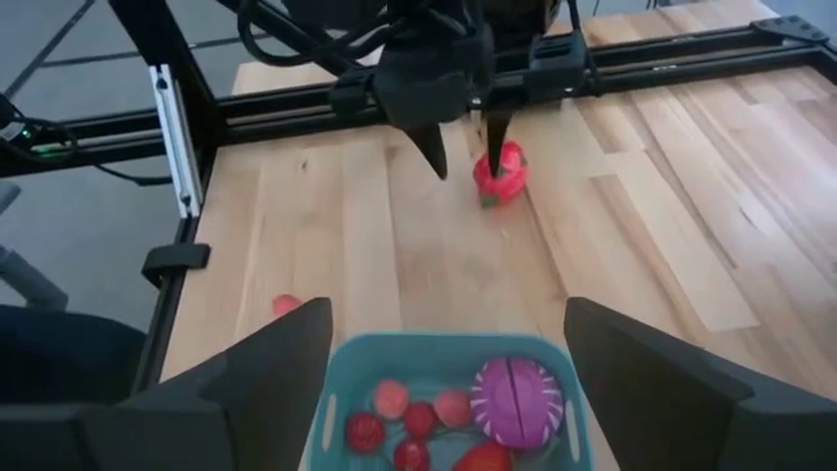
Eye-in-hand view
Homework: given the wrist camera view, must the robot's hand move up or down to point directly at the fruit at pixel (364, 425)?
Down
Would you need to slide right to line up with the fruit at pixel (364, 425)? Answer yes or no.
No
How far ahead along the tool axis is the fruit at pixel (364, 425) from the TCP in mm? A rough figure will do.
Around 123mm
